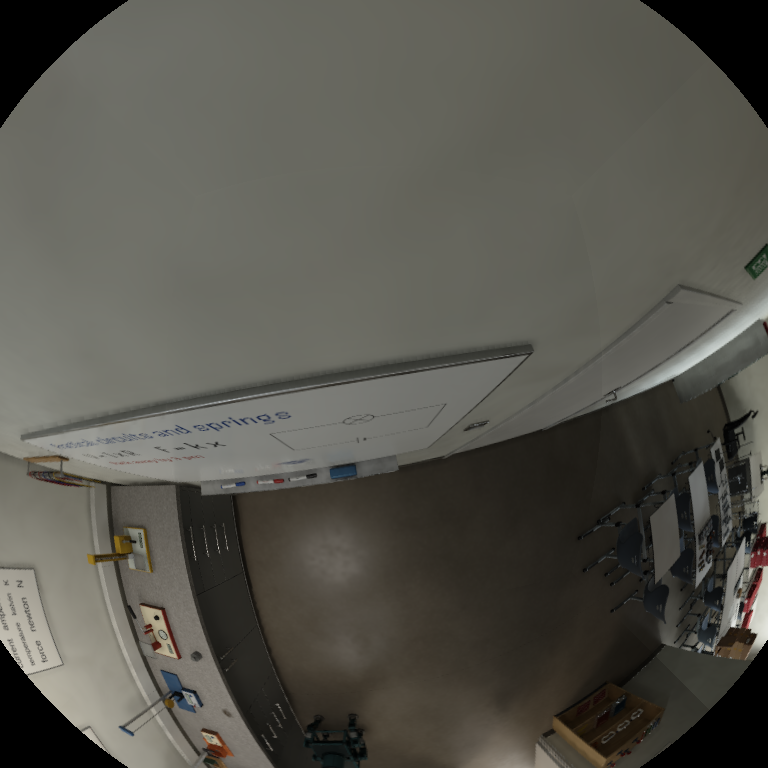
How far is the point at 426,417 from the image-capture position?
686mm

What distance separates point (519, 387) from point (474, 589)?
2.005 m

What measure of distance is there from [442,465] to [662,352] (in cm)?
176.3

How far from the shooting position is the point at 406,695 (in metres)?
1.291

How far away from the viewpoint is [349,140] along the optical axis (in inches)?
4.58

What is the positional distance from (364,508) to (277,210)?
213.8cm

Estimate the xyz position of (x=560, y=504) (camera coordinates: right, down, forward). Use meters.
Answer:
(1.626, 1.110, 2.036)

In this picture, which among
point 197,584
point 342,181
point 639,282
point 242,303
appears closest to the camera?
point 342,181

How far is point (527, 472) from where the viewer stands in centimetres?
215.2

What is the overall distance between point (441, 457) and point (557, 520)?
1.317m

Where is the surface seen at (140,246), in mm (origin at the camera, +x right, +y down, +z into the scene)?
(-178, -101, 130)

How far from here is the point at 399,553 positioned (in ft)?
6.124

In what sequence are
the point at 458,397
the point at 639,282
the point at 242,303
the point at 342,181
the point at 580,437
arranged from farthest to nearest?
the point at 580,437 → the point at 458,397 → the point at 639,282 → the point at 242,303 → the point at 342,181

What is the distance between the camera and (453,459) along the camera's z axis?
2181mm

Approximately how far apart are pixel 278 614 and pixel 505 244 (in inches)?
101.99

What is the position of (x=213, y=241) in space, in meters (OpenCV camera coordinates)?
(-0.122, -0.102, 0.155)

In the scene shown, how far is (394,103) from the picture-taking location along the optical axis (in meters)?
0.097

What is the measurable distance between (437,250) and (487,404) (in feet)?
2.127

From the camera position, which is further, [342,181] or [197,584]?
[197,584]

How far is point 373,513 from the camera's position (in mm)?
1985

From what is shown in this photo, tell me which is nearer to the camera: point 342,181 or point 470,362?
point 342,181

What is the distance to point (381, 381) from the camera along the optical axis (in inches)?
16.27

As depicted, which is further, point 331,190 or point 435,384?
point 435,384
